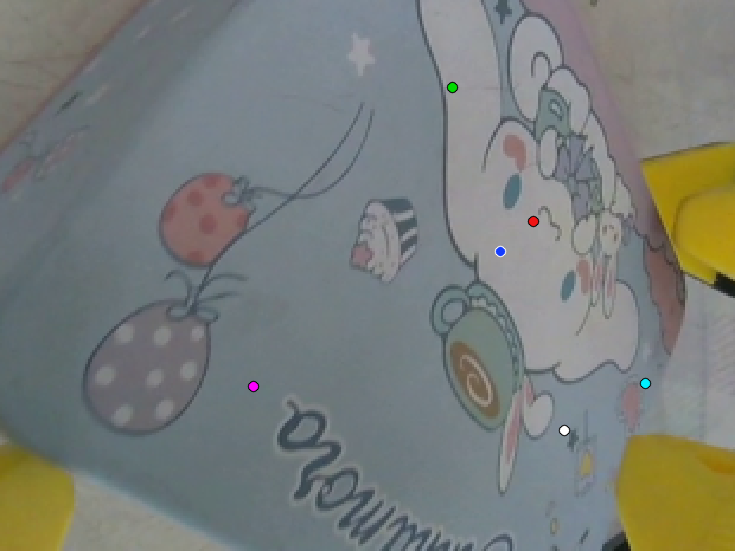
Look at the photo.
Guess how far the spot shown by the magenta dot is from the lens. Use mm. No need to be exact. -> Roughly 88 millimeters.
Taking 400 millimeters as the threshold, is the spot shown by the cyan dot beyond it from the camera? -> No.
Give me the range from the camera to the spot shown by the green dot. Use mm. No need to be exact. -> Roughly 112 millimeters.
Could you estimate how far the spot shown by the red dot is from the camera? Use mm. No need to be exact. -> Roughly 135 millimeters.
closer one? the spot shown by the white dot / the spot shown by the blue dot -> The spot shown by the blue dot.
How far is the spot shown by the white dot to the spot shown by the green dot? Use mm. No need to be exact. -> Roughly 91 millimeters.
